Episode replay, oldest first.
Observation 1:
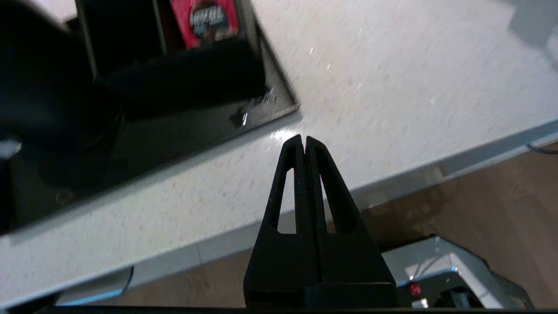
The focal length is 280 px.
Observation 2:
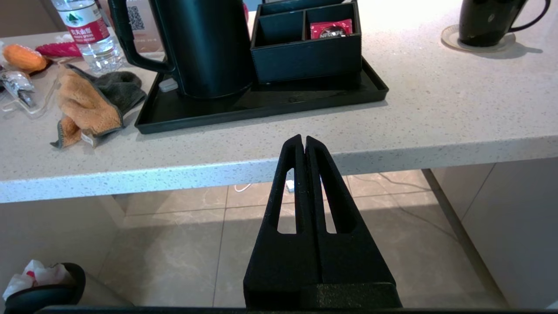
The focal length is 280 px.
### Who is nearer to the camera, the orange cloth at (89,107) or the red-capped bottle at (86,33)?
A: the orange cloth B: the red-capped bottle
A

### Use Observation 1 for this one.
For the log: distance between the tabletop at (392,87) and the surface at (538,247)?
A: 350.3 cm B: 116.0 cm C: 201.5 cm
B

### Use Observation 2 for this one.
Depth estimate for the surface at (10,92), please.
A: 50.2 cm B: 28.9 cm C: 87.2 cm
A

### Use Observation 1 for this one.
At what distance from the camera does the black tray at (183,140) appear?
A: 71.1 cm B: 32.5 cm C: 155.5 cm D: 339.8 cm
B

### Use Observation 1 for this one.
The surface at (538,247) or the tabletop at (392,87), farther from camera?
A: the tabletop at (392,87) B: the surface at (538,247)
B

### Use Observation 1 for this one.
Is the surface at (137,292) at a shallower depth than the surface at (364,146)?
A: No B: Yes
A

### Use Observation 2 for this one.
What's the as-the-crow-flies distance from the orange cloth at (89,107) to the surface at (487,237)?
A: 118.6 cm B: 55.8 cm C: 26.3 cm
A

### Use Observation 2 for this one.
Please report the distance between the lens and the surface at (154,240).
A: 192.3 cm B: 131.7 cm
B

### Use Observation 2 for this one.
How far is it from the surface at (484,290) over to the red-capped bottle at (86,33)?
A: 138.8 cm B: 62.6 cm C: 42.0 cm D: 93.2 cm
A

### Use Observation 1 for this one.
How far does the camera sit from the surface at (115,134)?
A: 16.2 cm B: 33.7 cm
B

